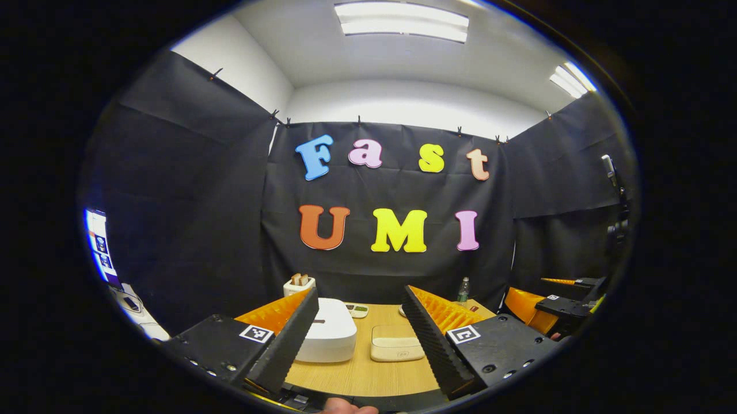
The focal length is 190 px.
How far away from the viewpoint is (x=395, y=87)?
1.593 m

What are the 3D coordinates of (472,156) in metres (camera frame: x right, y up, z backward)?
(0.712, 0.426, -1.066)

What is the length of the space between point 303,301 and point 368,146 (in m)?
1.162

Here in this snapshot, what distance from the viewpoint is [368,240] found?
1055 mm

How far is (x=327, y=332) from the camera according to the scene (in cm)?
35.1

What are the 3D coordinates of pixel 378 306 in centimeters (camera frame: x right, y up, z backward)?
(5.0, -58.0, -86.1)

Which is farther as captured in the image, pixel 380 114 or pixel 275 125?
pixel 380 114

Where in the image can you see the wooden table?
[363, 377]

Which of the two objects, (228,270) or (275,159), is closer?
(228,270)

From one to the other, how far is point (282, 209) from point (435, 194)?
0.939m

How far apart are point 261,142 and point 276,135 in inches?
7.71

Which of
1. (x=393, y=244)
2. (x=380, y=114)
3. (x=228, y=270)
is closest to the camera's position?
(x=228, y=270)

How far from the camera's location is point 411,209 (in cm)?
108.4

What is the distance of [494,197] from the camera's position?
100.6 cm

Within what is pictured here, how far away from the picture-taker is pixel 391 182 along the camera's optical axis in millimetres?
1110

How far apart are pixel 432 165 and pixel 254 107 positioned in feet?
4.105

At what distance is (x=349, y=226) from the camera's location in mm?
1068

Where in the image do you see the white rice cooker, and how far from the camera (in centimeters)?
(331, 340), 32.7 centimeters

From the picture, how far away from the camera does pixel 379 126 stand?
115.6 centimetres
